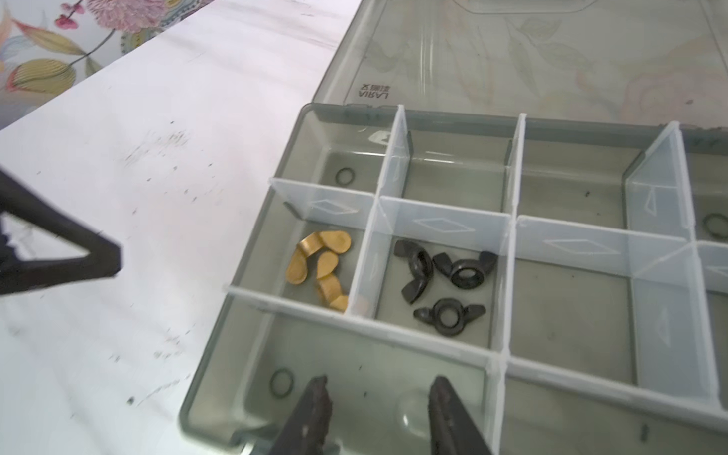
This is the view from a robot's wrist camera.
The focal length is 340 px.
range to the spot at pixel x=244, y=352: 22 centimetres.
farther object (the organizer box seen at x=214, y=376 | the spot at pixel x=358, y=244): The spot at pixel x=358, y=244.
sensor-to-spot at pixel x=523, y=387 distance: 19 centimetres.
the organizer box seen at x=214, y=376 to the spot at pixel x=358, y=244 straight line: 11 centimetres.
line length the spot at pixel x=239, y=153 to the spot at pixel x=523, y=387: 27 centimetres.
